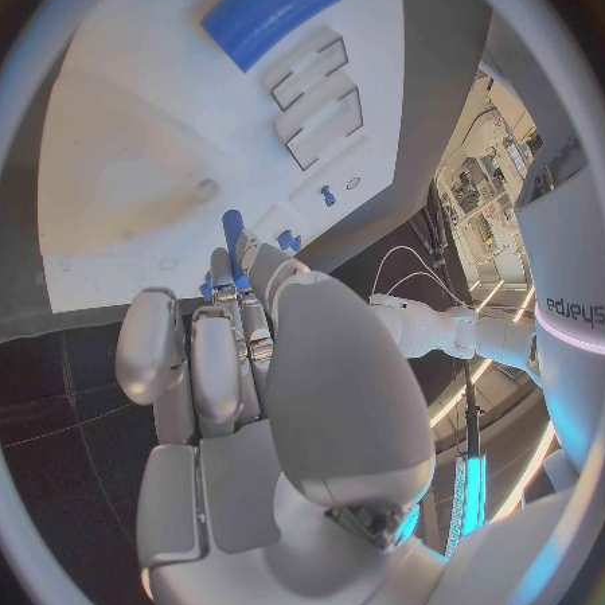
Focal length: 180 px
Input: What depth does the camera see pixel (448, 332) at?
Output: 38.3 cm
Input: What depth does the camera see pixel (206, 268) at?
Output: 24.4 cm
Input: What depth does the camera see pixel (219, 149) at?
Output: 11.1 cm
